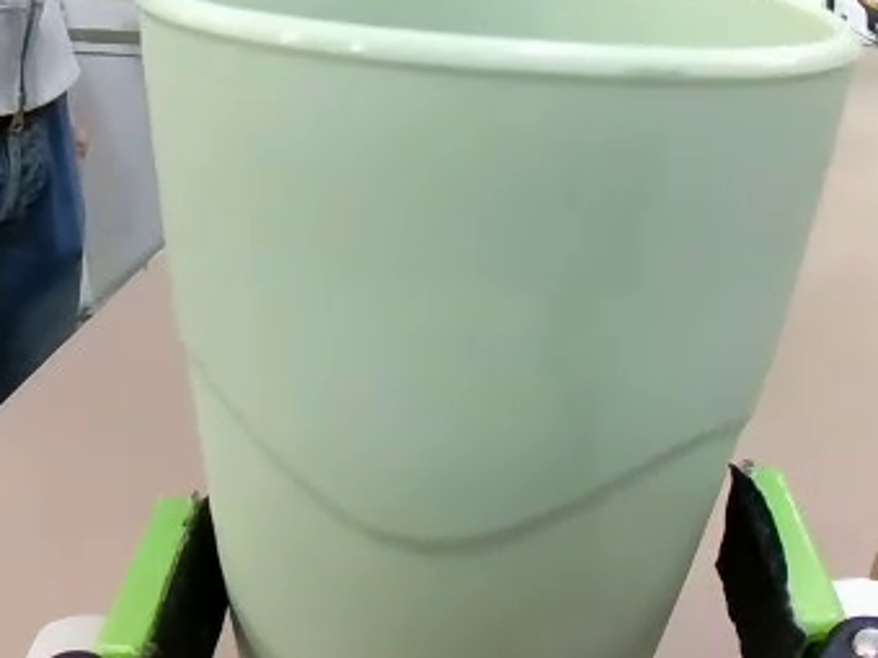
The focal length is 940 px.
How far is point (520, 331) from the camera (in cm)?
7.2
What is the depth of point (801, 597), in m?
0.097
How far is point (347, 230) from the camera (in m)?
0.070
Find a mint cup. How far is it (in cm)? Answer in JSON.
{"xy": [491, 194], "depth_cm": 6.6}
